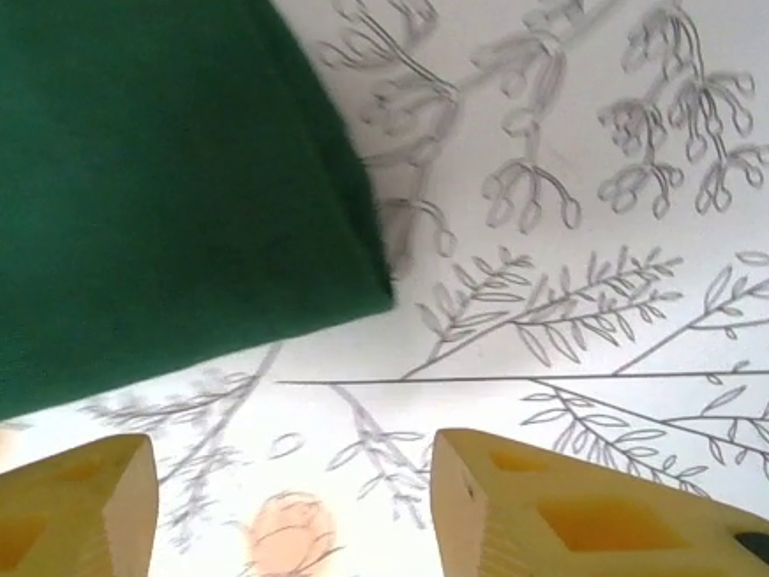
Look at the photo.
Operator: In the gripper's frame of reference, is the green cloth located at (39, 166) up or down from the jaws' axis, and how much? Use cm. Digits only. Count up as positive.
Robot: 2.4
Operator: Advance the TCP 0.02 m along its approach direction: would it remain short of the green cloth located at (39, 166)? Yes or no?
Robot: yes
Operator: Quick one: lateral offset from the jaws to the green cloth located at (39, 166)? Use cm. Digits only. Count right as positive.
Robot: -4.6
